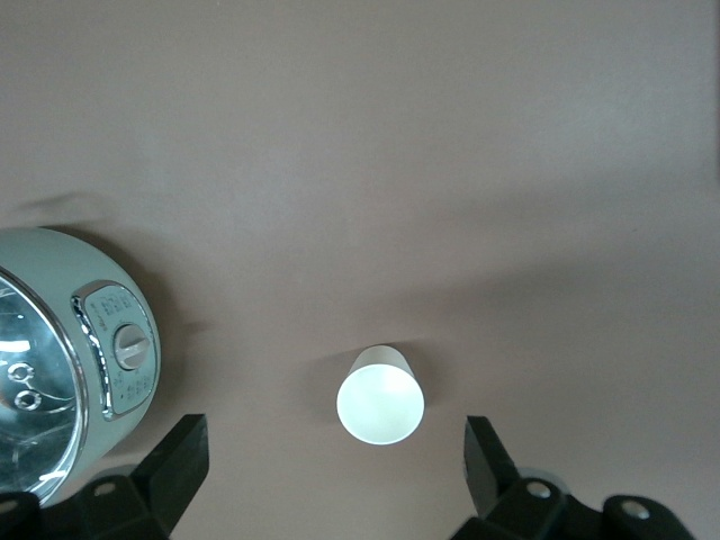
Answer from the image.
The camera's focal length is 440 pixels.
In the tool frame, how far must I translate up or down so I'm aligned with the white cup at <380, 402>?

Down by 69 mm.

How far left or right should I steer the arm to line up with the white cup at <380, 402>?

Right by 25 mm.

